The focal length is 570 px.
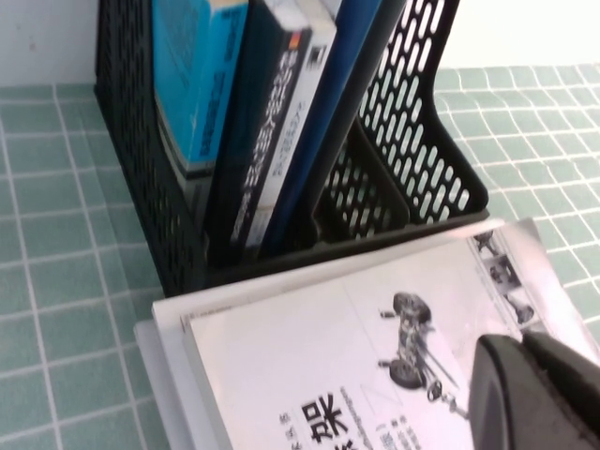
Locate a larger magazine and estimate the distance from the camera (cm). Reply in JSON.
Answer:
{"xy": [281, 361], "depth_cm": 33.0}

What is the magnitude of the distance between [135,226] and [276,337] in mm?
197

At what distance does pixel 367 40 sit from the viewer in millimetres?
283

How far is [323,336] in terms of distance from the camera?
1.141 feet

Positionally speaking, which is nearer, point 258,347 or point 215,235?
point 258,347

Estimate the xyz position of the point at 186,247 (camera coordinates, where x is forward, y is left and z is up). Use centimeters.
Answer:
(38.7, 7.9, -1.2)

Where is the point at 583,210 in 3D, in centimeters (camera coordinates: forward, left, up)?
(69.2, -33.7, 2.5)

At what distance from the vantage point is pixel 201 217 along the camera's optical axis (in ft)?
1.330

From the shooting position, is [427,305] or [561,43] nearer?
[427,305]

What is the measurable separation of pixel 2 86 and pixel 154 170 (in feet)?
0.662

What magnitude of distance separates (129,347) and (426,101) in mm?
335

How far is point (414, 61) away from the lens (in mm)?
533

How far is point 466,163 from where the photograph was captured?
49.9 cm

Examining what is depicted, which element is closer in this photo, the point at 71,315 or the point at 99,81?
the point at 71,315

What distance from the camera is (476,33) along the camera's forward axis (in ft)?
2.463

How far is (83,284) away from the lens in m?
0.431

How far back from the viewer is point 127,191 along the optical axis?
49.3 cm

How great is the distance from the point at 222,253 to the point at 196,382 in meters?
0.111
